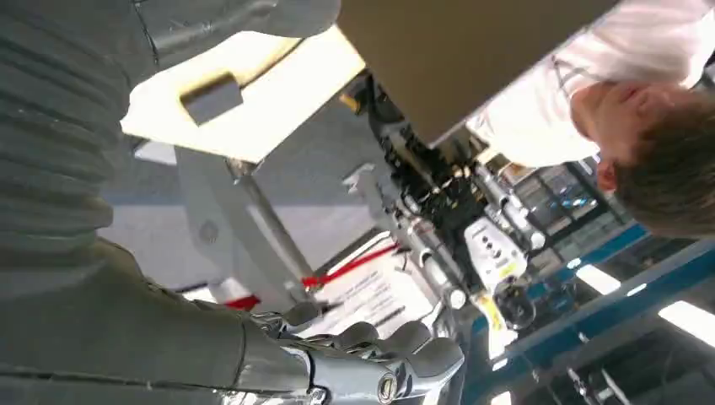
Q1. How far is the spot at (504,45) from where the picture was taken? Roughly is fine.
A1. It's roughly 0.3 metres from the lens.

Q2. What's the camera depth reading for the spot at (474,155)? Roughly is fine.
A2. Its depth is about 2.1 metres.

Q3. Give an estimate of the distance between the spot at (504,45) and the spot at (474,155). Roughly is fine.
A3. It's about 2.0 metres.

